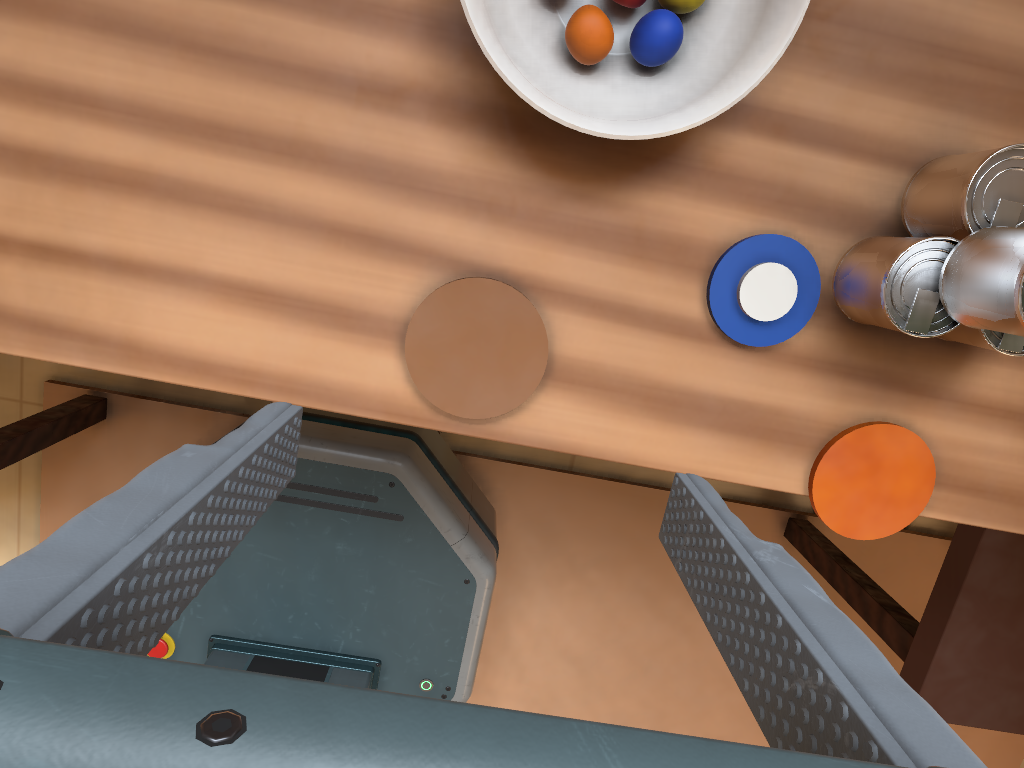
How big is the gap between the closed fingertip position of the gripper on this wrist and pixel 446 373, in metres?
0.199

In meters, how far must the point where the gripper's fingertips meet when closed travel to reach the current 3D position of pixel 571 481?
0.993

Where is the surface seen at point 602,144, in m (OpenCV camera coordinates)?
(0.054, -0.143, 0.378)

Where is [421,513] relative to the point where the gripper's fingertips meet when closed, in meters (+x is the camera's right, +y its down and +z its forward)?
(-0.122, 0.157, 0.701)

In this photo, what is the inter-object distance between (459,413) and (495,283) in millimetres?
86

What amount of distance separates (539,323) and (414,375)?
3.36 inches

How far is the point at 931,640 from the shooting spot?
783 mm

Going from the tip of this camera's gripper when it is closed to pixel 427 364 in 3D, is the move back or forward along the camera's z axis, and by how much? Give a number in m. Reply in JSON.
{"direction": "forward", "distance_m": 0.192}

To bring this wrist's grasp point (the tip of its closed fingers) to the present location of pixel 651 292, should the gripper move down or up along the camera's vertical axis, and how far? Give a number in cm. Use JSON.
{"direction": "up", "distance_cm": 8.7}

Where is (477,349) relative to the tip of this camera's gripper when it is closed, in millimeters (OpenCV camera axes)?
(-13, -51, 190)

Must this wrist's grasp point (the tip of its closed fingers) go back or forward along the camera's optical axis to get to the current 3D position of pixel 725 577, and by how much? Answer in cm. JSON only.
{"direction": "back", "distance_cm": 4.9}

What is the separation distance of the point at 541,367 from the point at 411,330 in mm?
85

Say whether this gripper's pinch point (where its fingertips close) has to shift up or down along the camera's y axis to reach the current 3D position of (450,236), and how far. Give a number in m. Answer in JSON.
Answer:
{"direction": "up", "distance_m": 0.120}

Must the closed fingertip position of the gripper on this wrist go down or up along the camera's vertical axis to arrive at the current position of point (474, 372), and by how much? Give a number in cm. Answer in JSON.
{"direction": "up", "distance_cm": 3.6}

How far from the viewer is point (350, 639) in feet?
3.119

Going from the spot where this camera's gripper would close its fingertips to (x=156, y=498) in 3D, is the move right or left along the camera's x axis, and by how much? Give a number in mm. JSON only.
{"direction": "left", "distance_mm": 62}

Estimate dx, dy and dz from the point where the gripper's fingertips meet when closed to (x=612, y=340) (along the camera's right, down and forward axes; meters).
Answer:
(0.073, -0.057, 0.200)

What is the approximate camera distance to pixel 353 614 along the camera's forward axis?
3.087 feet

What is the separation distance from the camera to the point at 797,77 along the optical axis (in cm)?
37.2

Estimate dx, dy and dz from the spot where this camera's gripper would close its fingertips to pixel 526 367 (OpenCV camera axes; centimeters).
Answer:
(1.7, -4.0, 19.4)
